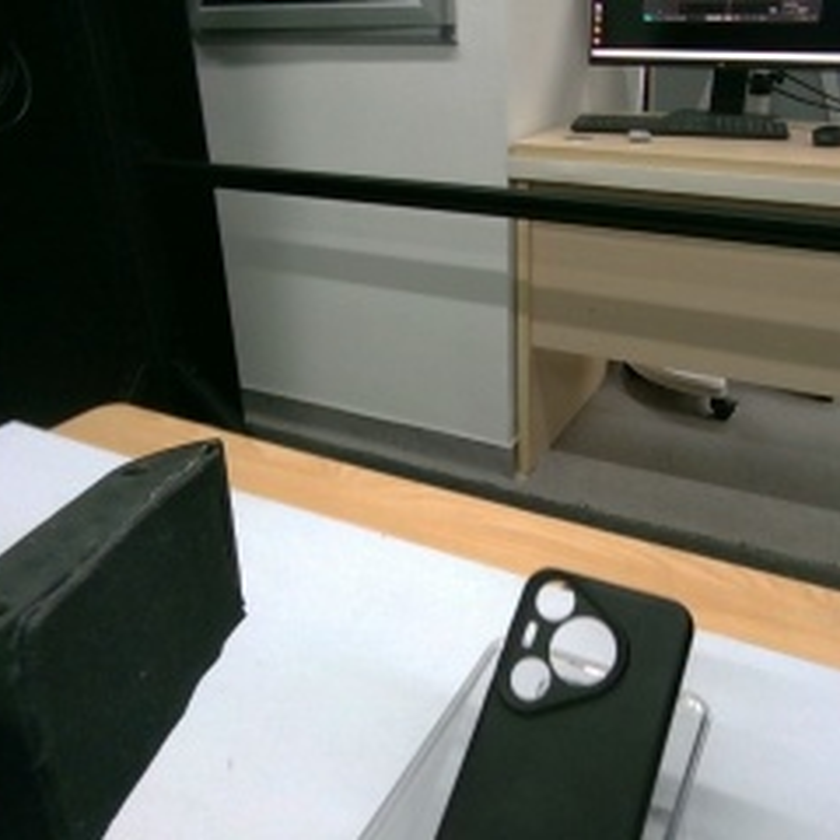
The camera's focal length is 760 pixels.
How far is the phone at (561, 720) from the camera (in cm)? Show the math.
Physical size ≈ 7.6 cm
Edge pixels: (484, 699), (663, 749)
Size in pixels = sqrt((663 - 484)^2 + (749 - 699)^2) = 186 px
Distance = focal length * physical size / size in pixels = 760 * 7.6 / 186 = 31.1 cm
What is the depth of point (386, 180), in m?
1.243
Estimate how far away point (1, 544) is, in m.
0.529
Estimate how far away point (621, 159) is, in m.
1.374
